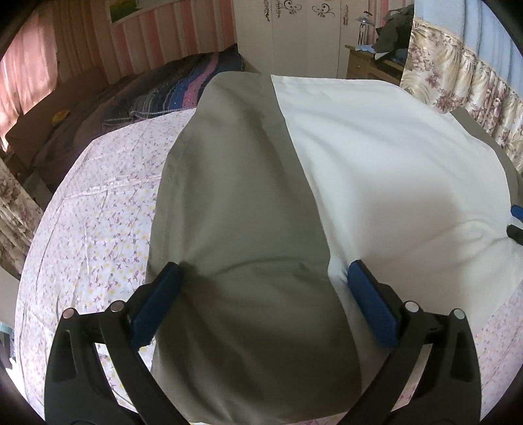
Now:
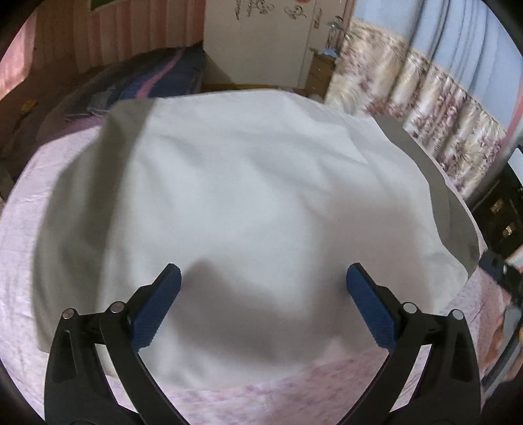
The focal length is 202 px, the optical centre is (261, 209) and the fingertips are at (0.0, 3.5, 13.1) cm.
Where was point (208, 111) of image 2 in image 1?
[338, 96]
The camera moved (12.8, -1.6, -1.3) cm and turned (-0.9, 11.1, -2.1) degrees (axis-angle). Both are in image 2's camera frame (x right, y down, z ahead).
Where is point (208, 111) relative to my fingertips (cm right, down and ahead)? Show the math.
In image 1: (338, 96)
Lens distortion: too large to triangulate
Estimated depth ≈ 23.3 cm
Right of the camera ≈ -6.9 cm
Down from the camera ≈ -12.6 cm
Offset = (right, down, depth) - fingertips = (-6.9, -12.6, 23.3) - (0.0, 3.5, 13.1) = (-6.9, -16.1, 10.2) cm
Between the fingers? no
